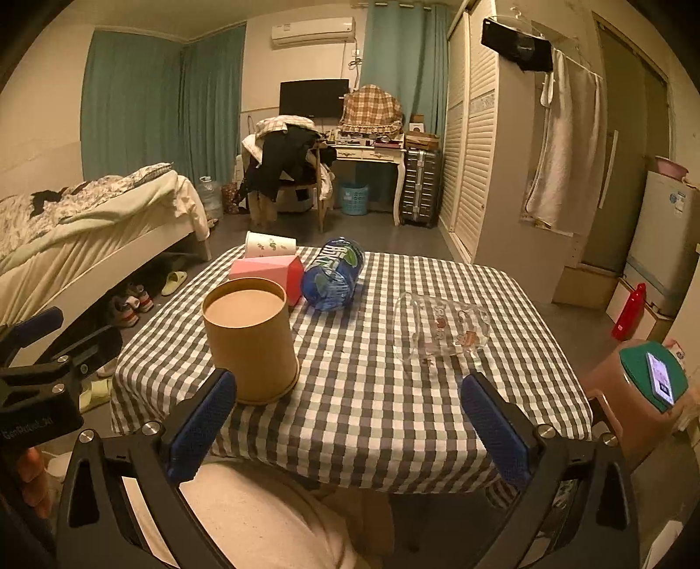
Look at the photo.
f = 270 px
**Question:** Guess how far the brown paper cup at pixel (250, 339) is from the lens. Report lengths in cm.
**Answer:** It's roughly 19.0 centimeters from the lens.

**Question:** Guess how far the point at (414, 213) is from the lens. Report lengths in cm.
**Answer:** It's roughly 234.1 centimeters from the lens.

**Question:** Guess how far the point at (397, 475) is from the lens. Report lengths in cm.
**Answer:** It's roughly 19.0 centimeters from the lens.

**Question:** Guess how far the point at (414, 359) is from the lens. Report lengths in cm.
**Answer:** It's roughly 28.5 centimeters from the lens.

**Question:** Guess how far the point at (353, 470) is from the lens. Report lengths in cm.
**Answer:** It's roughly 19.3 centimeters from the lens.

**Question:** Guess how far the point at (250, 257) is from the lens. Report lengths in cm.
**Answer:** It's roughly 39.8 centimeters from the lens.

